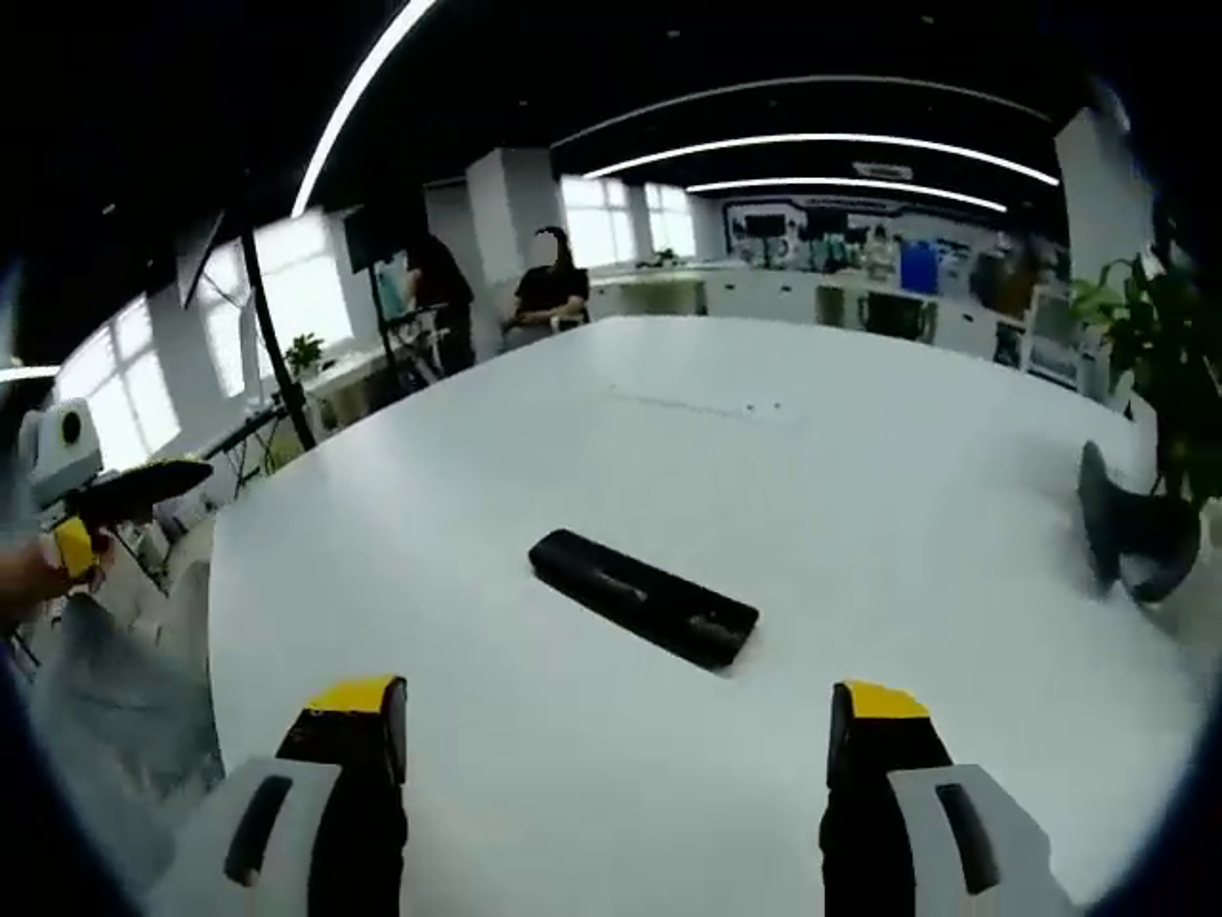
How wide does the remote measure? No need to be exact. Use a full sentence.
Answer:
Measured across, the remote comes to 4 cm.
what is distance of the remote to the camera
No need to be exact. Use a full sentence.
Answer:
The estimated depth of the remote from the camera is 22 cm.
